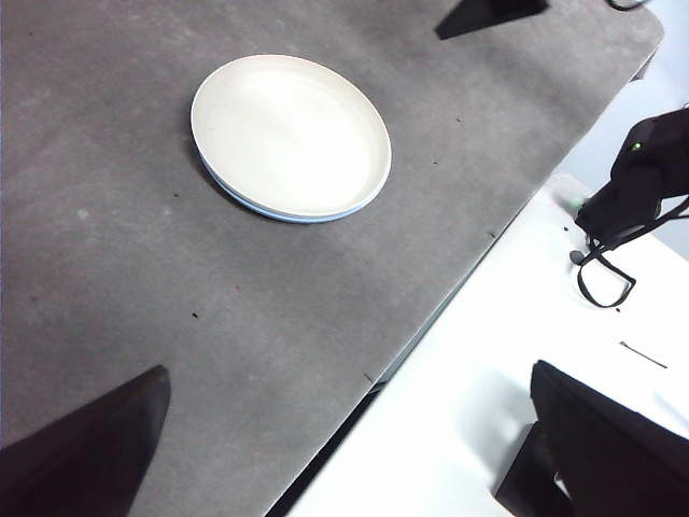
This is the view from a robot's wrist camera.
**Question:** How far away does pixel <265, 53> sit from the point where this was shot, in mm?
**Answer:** Around 572 mm.

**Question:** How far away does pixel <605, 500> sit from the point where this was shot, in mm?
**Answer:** Around 91 mm.

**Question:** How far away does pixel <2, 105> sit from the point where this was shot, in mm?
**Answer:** Around 457 mm.

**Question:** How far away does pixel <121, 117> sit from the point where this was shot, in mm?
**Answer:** Around 483 mm.

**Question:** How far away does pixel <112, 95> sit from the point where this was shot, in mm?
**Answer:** Around 493 mm.

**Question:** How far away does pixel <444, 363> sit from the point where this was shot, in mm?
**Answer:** Around 451 mm.

